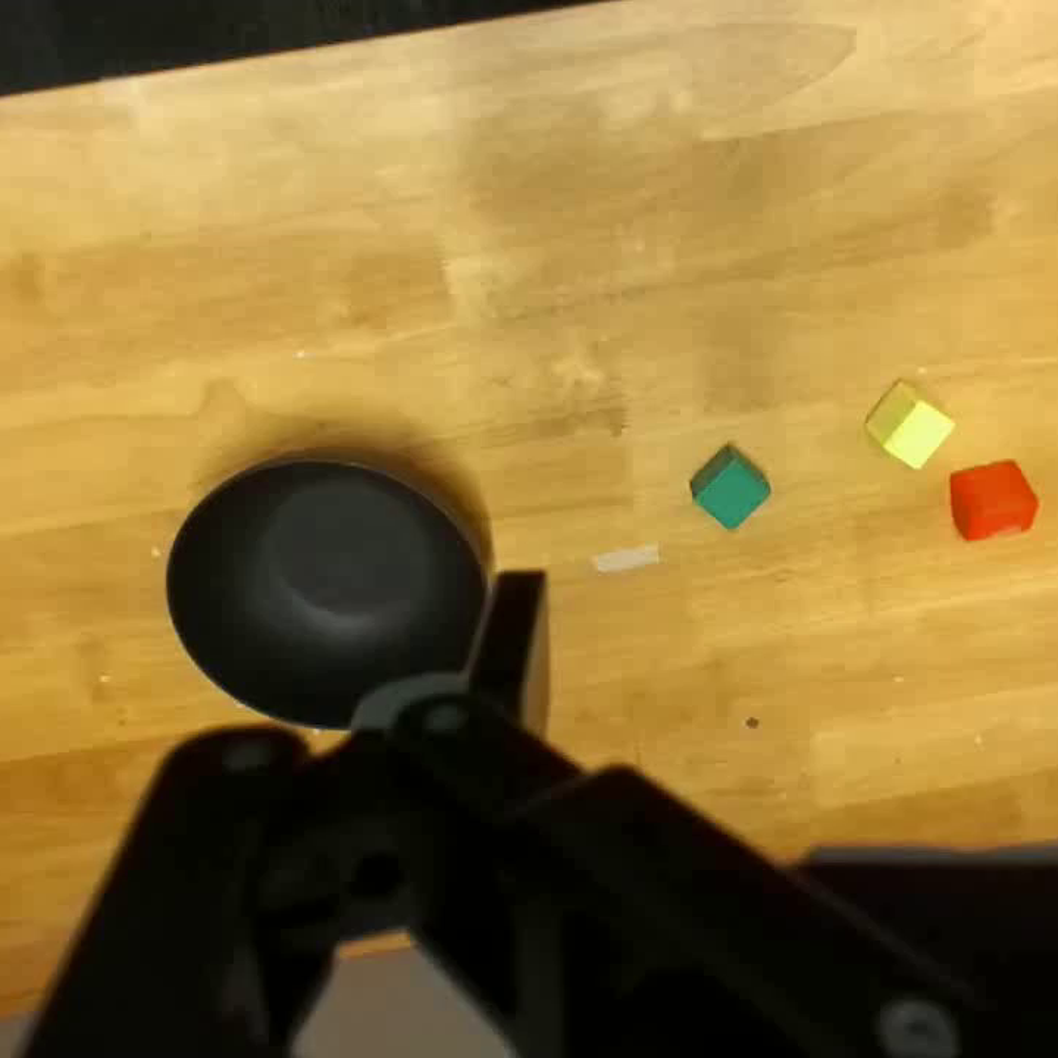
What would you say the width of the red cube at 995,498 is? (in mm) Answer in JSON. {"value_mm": 48}
